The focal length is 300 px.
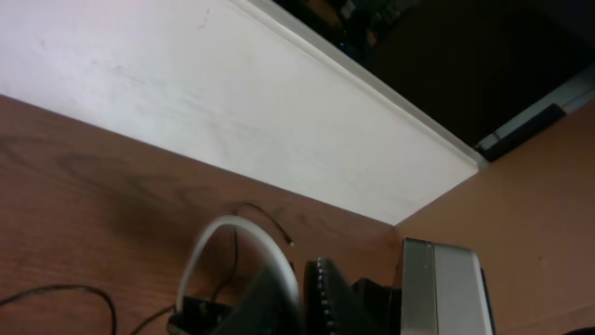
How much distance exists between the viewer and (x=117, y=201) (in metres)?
0.532

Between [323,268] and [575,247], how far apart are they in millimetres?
941

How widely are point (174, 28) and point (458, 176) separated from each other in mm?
897

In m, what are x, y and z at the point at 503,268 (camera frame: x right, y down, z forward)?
(0.562, 0.277, 0.826)

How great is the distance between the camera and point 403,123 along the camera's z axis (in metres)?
0.741

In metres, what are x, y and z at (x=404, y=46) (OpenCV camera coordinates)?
(0.307, -0.353, 0.878)

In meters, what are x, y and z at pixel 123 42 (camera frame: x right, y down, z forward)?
(-0.286, -0.203, 0.484)

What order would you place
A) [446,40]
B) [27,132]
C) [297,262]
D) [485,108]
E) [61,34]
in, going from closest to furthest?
1. [61,34]
2. [27,132]
3. [297,262]
4. [446,40]
5. [485,108]

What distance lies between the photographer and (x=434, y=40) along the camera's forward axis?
0.856 meters

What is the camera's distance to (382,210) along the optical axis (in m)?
1.048

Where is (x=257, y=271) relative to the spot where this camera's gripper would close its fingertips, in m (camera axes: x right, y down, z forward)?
(-0.088, 0.185, 0.545)

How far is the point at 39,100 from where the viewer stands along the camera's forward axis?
0.531 meters

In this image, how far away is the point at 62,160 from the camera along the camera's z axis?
0.512m

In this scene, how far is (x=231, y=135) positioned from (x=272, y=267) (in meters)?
0.607

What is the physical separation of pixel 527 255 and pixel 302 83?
74.7cm

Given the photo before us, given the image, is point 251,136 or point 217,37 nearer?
point 217,37

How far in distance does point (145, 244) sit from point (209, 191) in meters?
0.190

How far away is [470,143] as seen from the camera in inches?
38.37

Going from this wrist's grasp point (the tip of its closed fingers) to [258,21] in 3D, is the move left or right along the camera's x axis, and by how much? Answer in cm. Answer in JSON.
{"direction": "left", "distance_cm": 6.7}

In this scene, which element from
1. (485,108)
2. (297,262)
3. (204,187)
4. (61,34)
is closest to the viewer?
(61,34)

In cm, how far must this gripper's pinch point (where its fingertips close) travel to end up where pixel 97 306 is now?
46.9

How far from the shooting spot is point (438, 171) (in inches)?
36.49

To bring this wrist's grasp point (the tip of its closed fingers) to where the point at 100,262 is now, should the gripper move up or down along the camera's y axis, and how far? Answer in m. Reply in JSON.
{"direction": "down", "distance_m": 0.112}

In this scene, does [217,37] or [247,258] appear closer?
[217,37]

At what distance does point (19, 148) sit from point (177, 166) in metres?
0.258

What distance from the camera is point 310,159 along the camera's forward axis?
780 millimetres

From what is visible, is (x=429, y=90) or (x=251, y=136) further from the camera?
(x=429, y=90)
